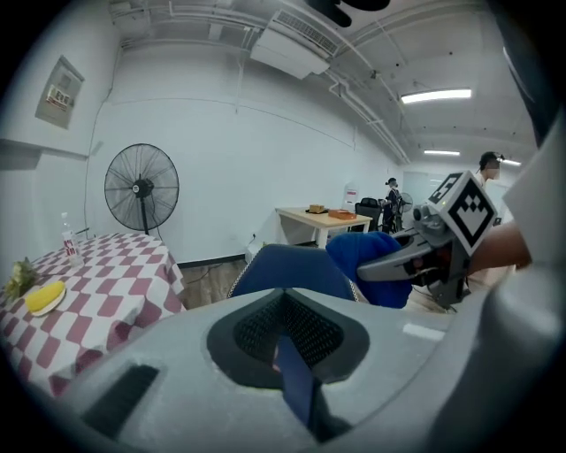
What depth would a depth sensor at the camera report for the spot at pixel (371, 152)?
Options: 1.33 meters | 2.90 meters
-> 2.90 meters
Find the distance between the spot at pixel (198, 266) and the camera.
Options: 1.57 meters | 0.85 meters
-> 1.57 meters
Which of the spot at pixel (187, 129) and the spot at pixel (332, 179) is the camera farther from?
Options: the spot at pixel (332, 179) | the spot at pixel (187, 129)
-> the spot at pixel (332, 179)
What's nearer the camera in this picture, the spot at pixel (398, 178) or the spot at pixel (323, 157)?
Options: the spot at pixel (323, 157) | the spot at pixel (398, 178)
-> the spot at pixel (323, 157)
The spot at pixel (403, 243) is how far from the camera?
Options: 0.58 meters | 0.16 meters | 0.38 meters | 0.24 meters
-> 0.16 meters
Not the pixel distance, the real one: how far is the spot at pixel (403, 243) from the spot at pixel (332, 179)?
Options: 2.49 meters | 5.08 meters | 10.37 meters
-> 2.49 meters
